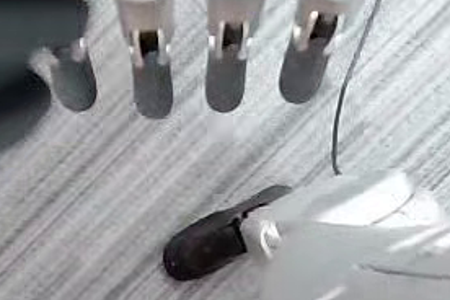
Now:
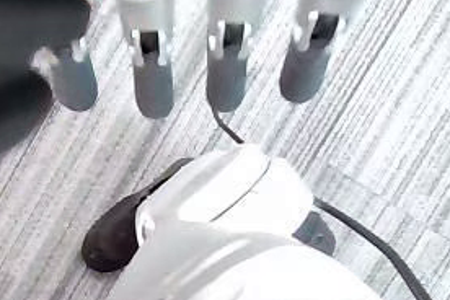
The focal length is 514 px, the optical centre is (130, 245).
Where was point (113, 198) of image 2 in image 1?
[194, 212]
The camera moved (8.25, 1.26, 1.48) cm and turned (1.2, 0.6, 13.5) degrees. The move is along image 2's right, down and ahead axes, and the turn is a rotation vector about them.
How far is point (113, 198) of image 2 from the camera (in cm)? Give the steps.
Same point in image 1: (194, 212)
Lens distortion: small
Corrected for the turn = (194, 212) rotated by (-1.2, -0.6, -13.5) degrees = (180, 209)
Disparity in x = 180 − 113 = 67 px
Pixels from centre = 180 − 130 = 50 px
Depth = (focal length × move right − pixels from centre × move ahead) / disparity = (514 × 8.25 − 50 × 1.48) / 67 = (4240.5 − 74) / 67 = 4166.5 / 67 = 62.2 cm
